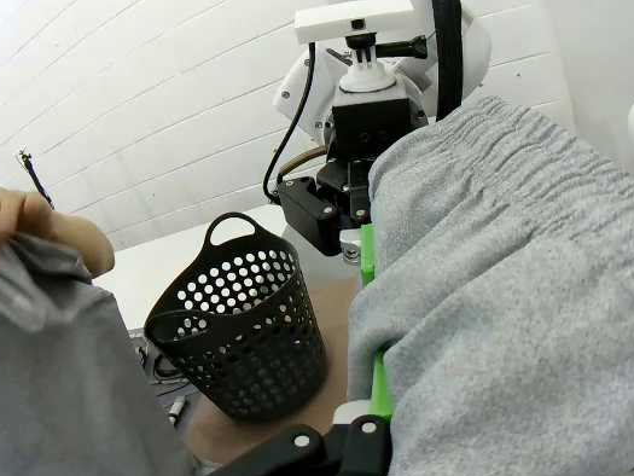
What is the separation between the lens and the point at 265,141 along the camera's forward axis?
1.807 metres

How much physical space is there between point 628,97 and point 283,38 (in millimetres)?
1427

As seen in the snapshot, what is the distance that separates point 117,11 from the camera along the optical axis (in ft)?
5.332

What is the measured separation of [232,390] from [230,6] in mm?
1563

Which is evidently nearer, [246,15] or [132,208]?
[246,15]

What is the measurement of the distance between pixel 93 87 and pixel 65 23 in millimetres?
363

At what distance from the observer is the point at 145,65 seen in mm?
1739

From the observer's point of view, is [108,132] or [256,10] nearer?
[256,10]

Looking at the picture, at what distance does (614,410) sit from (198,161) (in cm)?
196.6

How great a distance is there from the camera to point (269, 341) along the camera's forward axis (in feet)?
1.783

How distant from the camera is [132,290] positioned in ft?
4.187

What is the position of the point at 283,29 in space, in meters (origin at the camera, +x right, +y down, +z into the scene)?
(-0.139, -0.835, 1.615)

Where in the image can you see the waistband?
(556, 170)

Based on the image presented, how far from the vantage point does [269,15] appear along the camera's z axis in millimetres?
1594

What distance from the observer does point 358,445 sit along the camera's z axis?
0.087m

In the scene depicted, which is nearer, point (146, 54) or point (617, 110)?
point (617, 110)

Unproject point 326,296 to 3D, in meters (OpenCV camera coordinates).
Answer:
(0.018, 0.113, 0.839)

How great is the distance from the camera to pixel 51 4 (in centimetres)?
161.1
